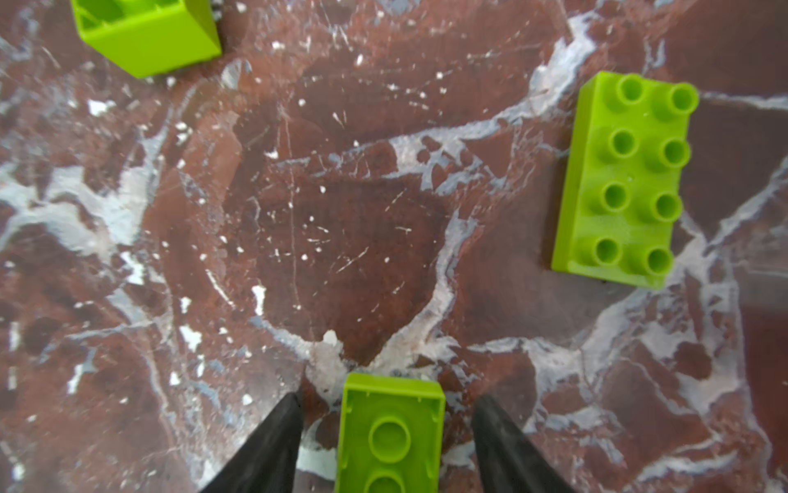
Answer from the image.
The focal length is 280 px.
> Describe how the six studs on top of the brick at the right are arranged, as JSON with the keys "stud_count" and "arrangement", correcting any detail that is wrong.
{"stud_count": 8, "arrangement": "two columns of four; there are eight studs, not six"}
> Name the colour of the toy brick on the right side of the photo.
Lime green
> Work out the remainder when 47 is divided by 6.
5
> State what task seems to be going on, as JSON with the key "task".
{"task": "picking up a toy building brick with the gripper"}
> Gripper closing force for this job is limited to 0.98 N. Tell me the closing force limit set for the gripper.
The gripper's closing force is limited to 0.98 N.
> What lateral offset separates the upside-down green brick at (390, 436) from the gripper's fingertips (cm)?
Roughly 0.3 centimeters right.
